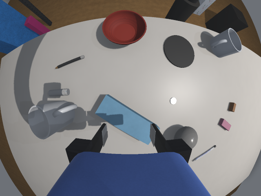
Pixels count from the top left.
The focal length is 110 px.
The distance between the lens and the coaster at (x=179, y=51) is 0.254 metres.
The depth of the bowl at (x=124, y=27) is 0.243 metres.
The camera sees the mug at (x=53, y=121) at a depth of 0.162 metres.
The block at (x=125, y=119) is at a depth of 0.231 metres.
From the bowl at (x=124, y=27) to the coin at (x=173, y=100) it is 0.234 metres.
The depth of the pencil at (x=70, y=61) is 0.239 metres.
The battery at (x=59, y=92) lies at roughly 0.233 metres from the camera.
